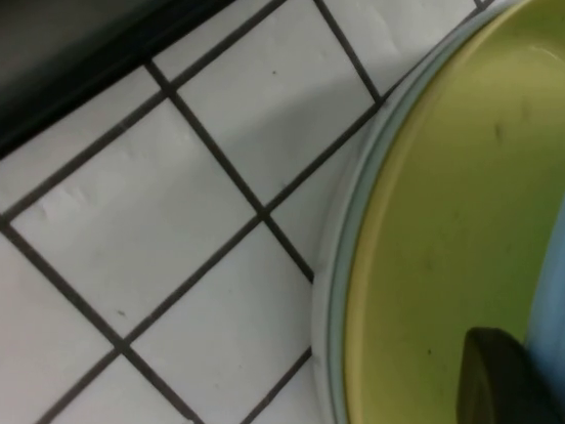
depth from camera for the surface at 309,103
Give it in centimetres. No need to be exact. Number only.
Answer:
20
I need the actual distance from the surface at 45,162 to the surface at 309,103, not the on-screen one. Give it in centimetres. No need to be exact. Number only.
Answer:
8
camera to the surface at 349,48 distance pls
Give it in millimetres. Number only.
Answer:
208
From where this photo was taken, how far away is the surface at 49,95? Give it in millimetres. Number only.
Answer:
164
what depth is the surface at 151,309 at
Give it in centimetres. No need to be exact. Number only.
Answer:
18
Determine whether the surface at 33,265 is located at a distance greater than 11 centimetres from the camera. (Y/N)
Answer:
Y
